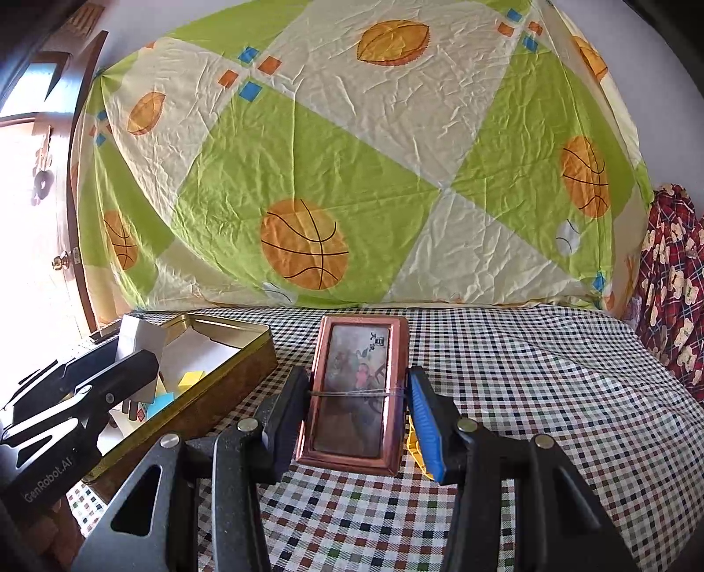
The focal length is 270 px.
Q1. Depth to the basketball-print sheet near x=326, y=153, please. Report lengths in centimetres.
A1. 39.0cm.

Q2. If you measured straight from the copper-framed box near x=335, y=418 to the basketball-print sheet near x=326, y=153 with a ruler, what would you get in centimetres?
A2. 40.8cm.

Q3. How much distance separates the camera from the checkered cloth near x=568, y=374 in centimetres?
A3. 24.4cm.

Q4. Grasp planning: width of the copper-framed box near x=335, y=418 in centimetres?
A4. 3.9cm.

